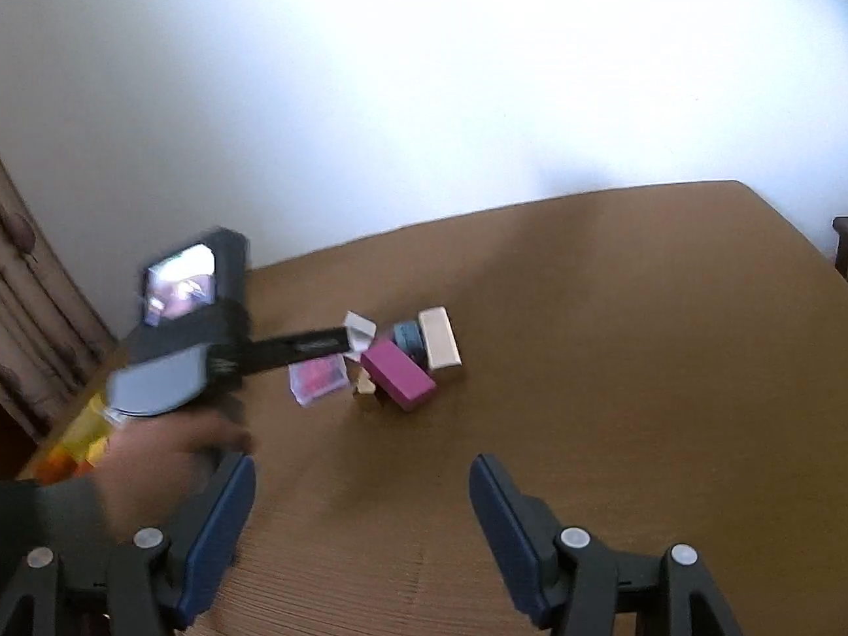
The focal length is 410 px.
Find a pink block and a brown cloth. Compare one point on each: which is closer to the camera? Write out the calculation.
Pink block: at (387, 365), depth ≈ 33.9 cm
Brown cloth: at (674, 373), depth ≈ 25.8 cm
Depths: 25.8 < 33.9
Answer: brown cloth
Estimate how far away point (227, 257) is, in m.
0.204
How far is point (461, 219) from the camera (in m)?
0.588
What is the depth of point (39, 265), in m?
0.638
